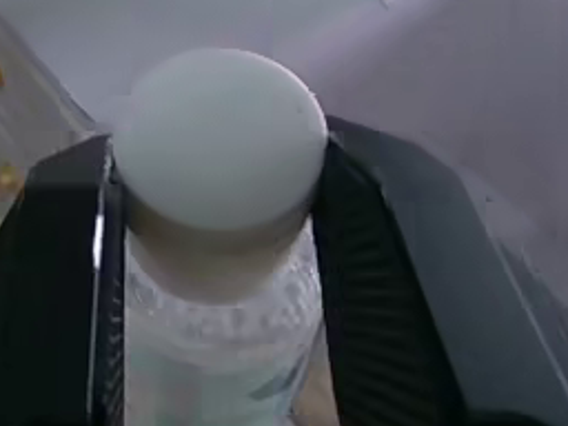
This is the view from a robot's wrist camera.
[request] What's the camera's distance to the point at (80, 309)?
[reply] About 6.6 centimeters
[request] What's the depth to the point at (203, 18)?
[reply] About 28.9 centimeters
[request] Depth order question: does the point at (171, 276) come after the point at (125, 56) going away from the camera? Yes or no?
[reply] No
